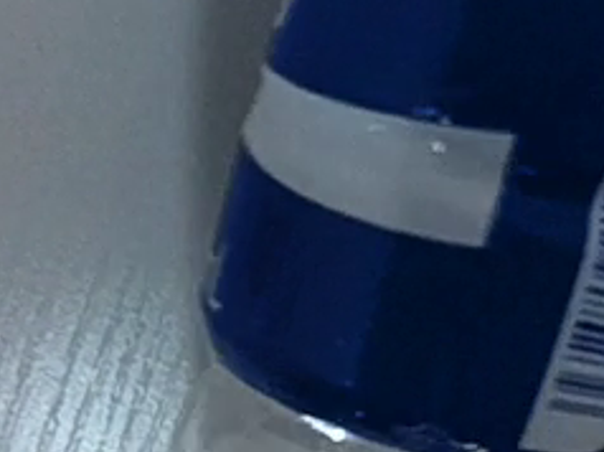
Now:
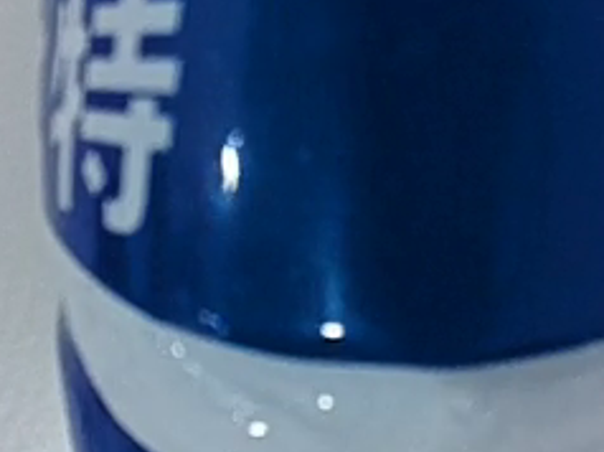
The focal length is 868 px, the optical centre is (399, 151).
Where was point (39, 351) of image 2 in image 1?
out of view
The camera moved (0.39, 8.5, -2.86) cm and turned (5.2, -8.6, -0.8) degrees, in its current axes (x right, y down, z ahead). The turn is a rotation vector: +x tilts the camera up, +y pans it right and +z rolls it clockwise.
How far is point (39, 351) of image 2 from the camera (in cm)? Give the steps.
Match in image 1: out of view, so can't triangulate
Estimated depth ≈ 16.5 cm
